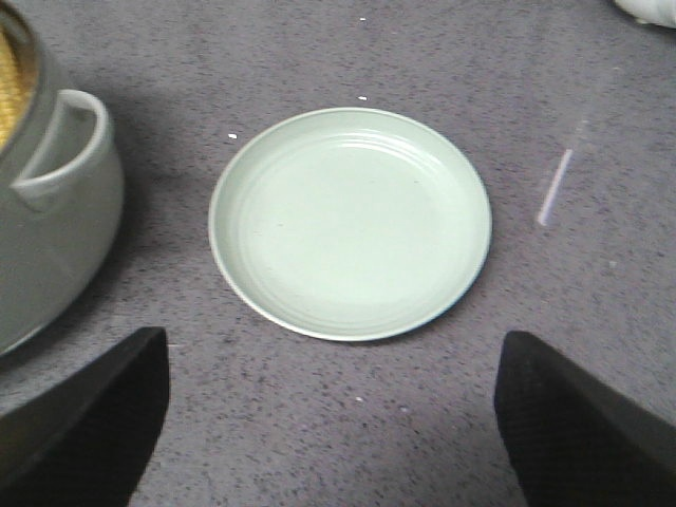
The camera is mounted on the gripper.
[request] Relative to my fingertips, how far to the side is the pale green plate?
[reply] 1.2 cm to the right, more or less.
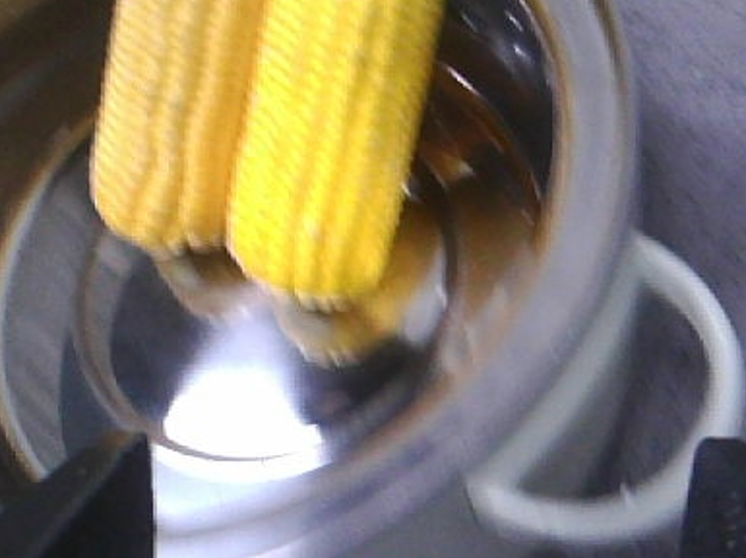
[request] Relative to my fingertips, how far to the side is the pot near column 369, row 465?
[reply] 1.2 cm to the left, more or less.
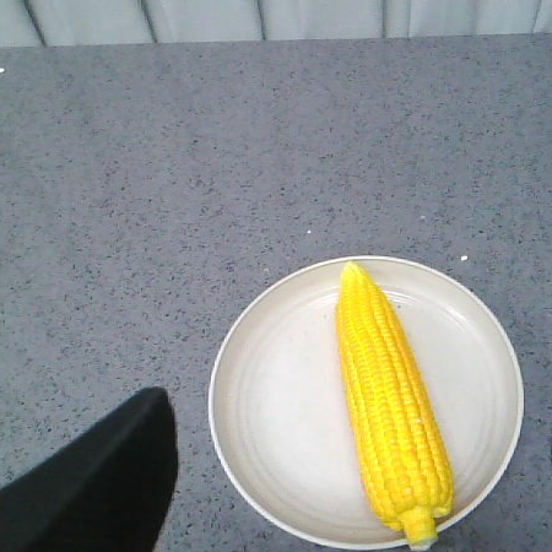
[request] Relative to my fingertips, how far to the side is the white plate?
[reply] 5.2 cm to the left, more or less.
